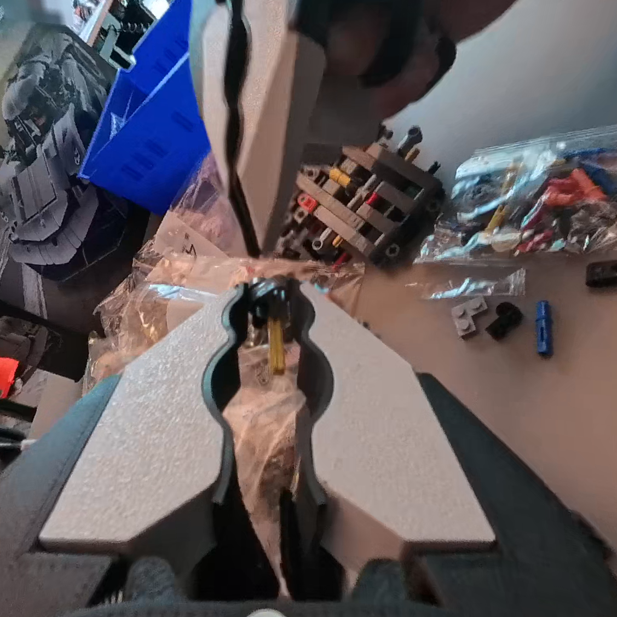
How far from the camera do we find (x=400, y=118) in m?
0.326

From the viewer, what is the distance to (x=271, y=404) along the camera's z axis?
0.247 metres

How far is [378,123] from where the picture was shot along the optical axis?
0.582 ft

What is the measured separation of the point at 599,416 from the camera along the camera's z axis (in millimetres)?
170

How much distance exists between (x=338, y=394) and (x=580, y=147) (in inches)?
7.96

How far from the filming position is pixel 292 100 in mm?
140

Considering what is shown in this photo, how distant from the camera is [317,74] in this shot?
0.466ft

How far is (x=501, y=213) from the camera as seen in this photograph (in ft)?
0.756

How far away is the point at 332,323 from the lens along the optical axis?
112mm

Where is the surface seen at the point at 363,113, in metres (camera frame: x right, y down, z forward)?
(0.019, -0.072, 0.172)

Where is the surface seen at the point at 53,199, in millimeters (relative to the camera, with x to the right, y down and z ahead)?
(-286, -119, 473)

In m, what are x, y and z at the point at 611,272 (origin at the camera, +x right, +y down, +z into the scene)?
(0.115, -0.013, 0.183)

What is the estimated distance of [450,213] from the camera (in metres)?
0.250
